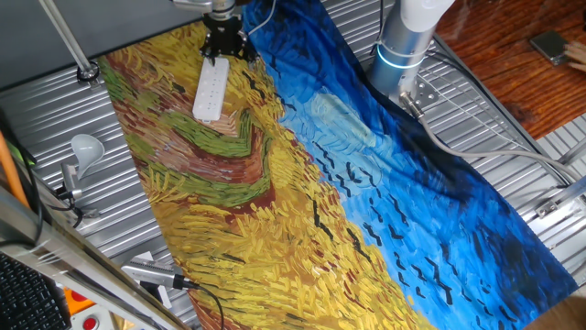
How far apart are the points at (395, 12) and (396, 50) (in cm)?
9.9
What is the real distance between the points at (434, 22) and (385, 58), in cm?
15.7
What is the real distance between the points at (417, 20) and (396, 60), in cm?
13.6
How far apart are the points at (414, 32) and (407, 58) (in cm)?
8.4
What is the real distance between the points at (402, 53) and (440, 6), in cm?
15.4
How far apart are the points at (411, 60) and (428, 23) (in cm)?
12.2
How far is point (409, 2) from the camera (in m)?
0.897
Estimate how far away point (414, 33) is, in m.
0.980
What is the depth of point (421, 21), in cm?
94.6
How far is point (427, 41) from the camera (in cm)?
101.8
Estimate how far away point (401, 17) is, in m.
0.957
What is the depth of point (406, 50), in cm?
103.0
